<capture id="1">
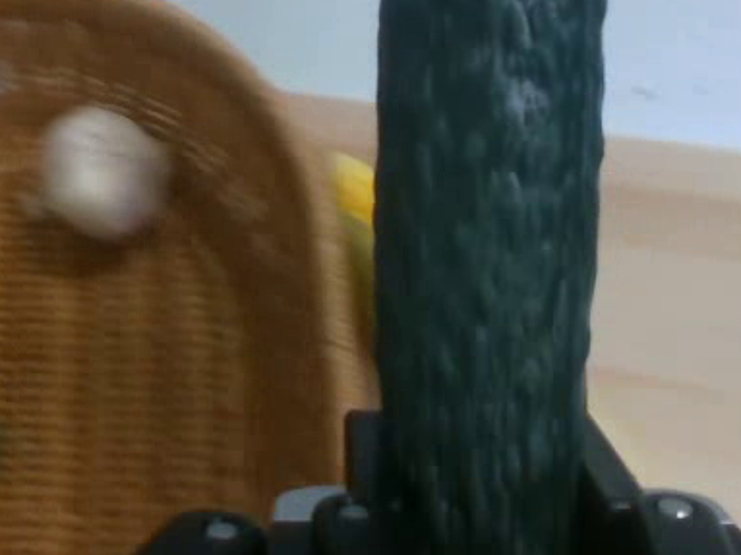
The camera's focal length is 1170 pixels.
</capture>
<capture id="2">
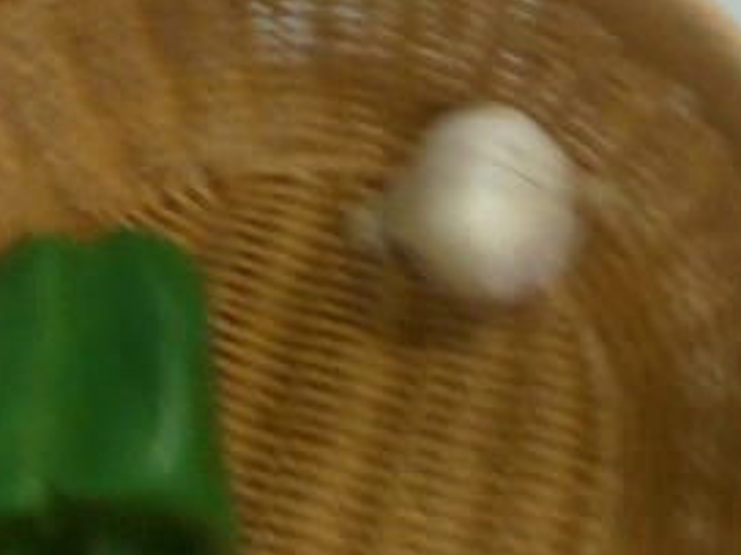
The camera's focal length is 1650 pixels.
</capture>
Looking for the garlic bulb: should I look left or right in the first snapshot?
left
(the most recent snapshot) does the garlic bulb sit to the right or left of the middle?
right
